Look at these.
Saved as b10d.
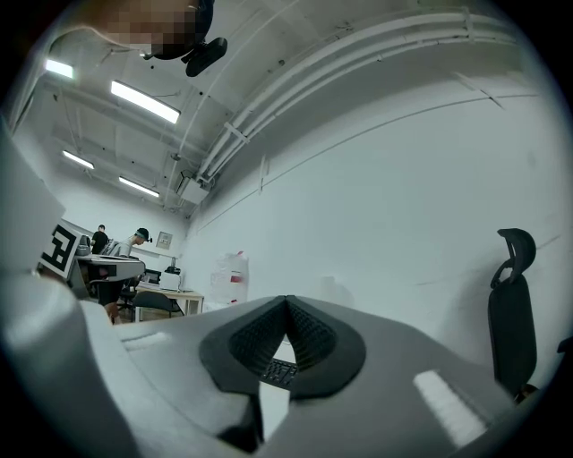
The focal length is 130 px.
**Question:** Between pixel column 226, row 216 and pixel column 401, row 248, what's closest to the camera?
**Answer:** pixel column 401, row 248

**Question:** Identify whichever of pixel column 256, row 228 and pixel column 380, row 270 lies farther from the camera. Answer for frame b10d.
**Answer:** pixel column 256, row 228

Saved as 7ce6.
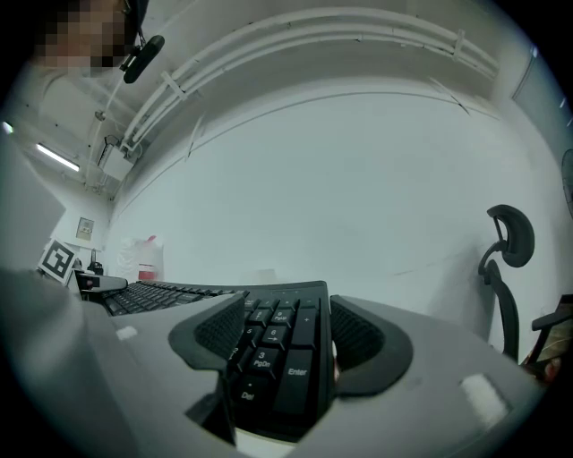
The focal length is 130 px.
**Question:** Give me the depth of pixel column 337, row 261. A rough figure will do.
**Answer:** approx. 0.5m

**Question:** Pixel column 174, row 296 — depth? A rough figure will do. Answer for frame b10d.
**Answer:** approx. 1.5m

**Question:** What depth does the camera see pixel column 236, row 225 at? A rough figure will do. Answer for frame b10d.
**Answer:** approx. 1.7m

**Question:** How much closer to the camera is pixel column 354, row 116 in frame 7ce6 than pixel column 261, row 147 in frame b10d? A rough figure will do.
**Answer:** 1.4m

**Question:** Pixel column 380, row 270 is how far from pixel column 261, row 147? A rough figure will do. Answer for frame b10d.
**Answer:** approx. 2.3m

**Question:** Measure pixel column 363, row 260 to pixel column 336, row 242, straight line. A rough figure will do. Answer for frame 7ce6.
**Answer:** approx. 0.1m

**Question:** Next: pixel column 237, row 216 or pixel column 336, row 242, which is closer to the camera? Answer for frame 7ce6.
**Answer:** pixel column 336, row 242

